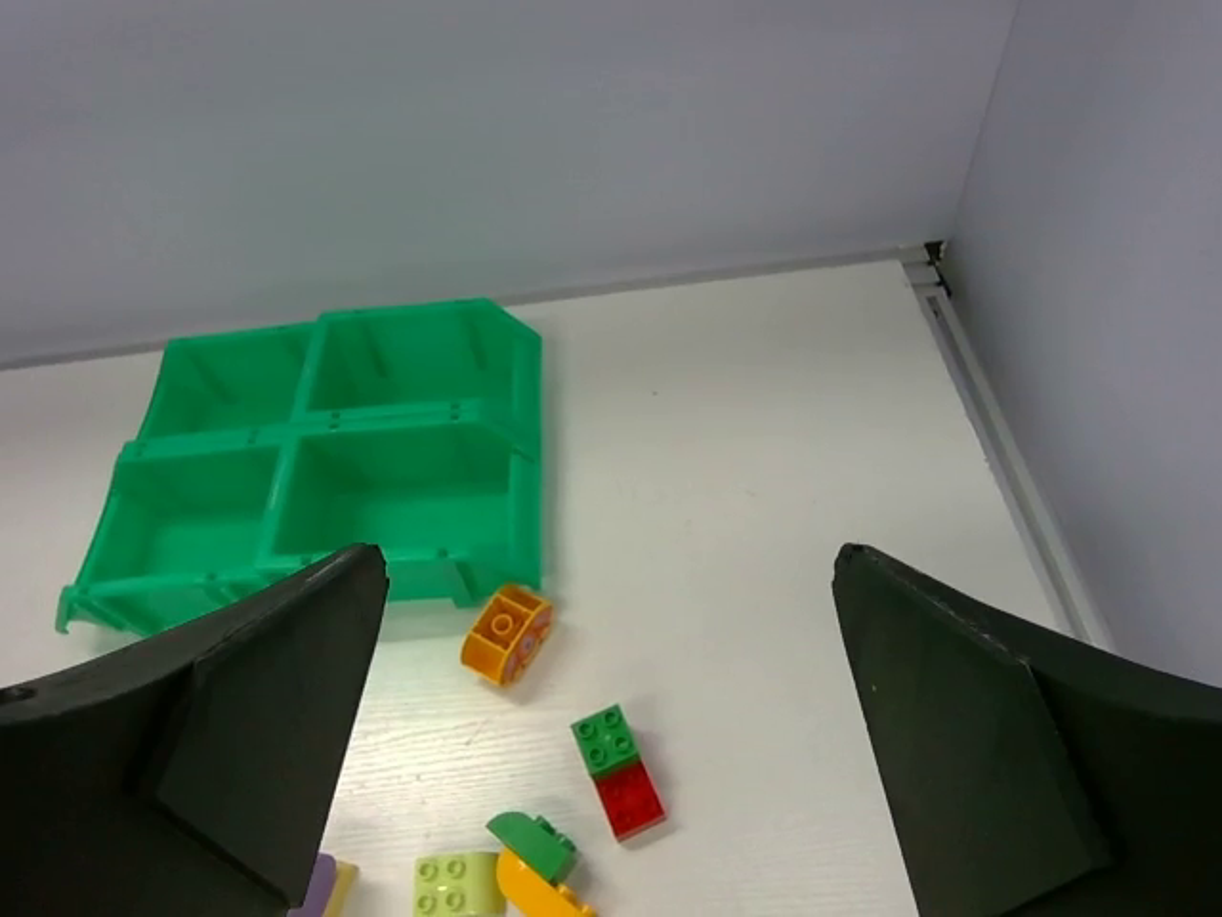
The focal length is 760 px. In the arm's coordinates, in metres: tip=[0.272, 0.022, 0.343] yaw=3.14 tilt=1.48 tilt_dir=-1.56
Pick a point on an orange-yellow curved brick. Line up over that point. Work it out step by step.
Orange-yellow curved brick: at (524, 887)
Going straight down, the gripper lands at: (680, 847)
Error right in the picture: about -0.083 m
Error up in the picture: about -0.023 m
Picture right, in the arm's axes = (cos(yaw), sin(yaw)) = (cos(3.14), sin(3.14)) = (-1.000, 0.002)
Picture up, in the arm's axes = (-sin(yaw), cos(yaw)) = (-0.002, -1.000)
Move = error right * picture right + error up * picture up = -0.083 * (-1.000, 0.002) + (-0.023) * (-0.002, -1.000) = (0.083, 0.023) m
New position = tip + move = (0.272, 0.022) + (0.083, 0.023) = (0.355, 0.045) m
Distance to move = sqrt(0.083^2 + 0.023^2) = 0.086 m
Lined up already (within 0.02 m)? 0.086 >= 0.02, so no
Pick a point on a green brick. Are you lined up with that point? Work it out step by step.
Green brick: at (604, 736)
Going straight down, the gripper lands at: (680, 847)
Error right in the picture: about -0.040 m
Error up in the picture: about 0.054 m
Picture right, in the arm's axes = (cos(yaw), sin(yaw)) = (cos(3.14), sin(3.14)) = (-1.000, 0.002)
Picture up, in the arm's axes = (-sin(yaw), cos(yaw)) = (-0.002, -1.000)
Move = error right * picture right + error up * picture up = -0.040 * (-1.000, 0.002) + 0.054 * (-0.002, -1.000) = (0.040, -0.054) m
New position = tip + move = (0.272, 0.022) + (0.040, -0.054) = (0.312, -0.032) m
Distance to move = sqrt(0.040^2 + (-0.054)^2) = 0.067 m
Lined up (within 0.02 m)? 0.067 >= 0.02, so no
